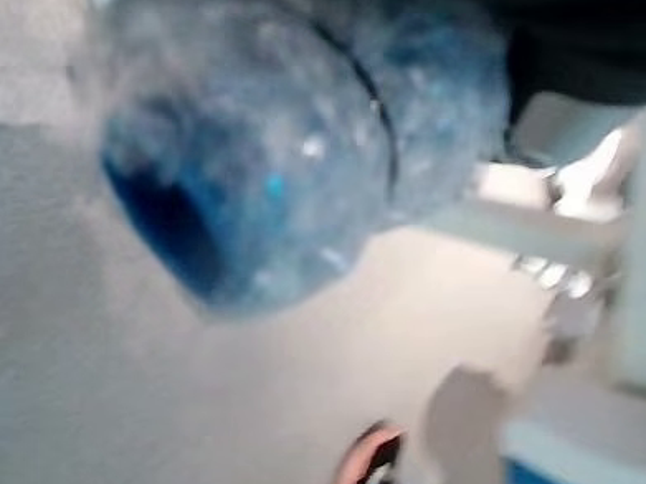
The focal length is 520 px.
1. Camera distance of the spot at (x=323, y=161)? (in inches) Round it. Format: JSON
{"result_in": 3}
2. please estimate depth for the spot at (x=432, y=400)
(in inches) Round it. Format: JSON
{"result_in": 44}
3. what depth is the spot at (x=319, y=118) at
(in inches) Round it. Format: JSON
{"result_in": 3}
